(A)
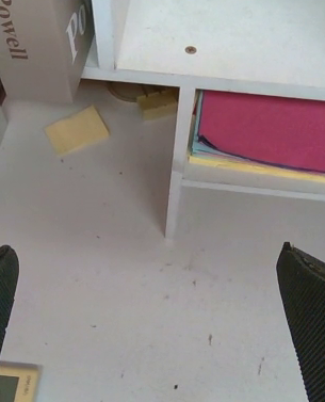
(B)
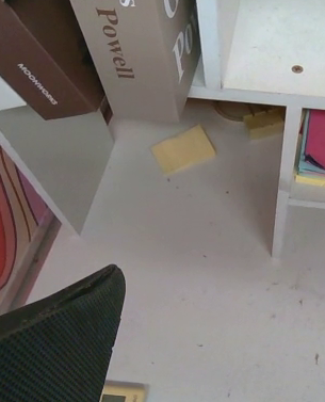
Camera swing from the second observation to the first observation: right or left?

right

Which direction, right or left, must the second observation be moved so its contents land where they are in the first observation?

left

